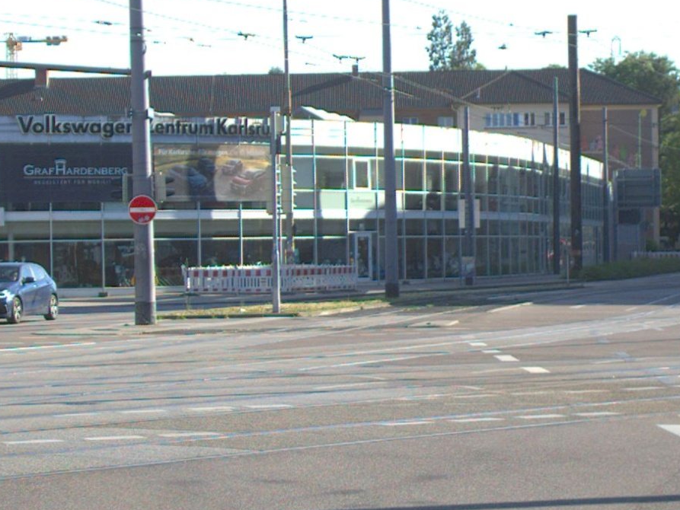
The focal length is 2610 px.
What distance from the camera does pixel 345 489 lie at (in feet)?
56.5

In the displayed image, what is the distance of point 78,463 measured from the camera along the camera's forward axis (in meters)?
19.1

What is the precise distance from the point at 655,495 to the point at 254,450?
384cm

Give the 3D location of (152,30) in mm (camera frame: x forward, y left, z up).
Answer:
(54918, 3941, 4685)

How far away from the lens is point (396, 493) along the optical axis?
1715 cm

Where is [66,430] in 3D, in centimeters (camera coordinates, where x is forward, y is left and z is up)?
(2294, 241, -154)

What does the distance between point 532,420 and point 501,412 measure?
1.15m

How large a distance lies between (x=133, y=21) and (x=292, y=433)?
97.0ft

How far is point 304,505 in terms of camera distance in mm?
16361

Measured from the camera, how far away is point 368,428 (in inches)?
880

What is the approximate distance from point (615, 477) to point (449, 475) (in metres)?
1.16

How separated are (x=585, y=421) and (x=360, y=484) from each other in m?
5.91

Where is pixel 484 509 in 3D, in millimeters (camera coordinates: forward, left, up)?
(16228, -902, -1574)

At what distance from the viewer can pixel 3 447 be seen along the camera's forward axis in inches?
818

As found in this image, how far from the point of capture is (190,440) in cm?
2154

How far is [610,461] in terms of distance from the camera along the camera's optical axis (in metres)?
19.5

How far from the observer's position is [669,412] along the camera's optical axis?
945 inches
